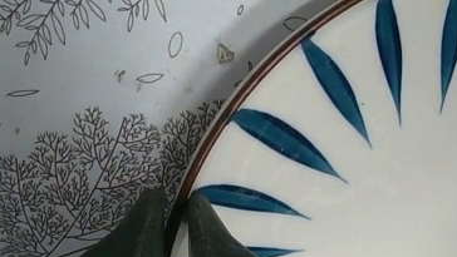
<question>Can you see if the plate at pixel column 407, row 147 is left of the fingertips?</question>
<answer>No.</answer>
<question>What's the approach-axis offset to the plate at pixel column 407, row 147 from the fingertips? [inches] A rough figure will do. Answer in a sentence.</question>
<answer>Measured along the approach axis, the fingertips are short of the plate at pixel column 407, row 147 by 1 in.</answer>
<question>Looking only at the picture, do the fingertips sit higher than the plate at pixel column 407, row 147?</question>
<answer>No.</answer>
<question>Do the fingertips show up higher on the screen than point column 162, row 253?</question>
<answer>Yes.</answer>
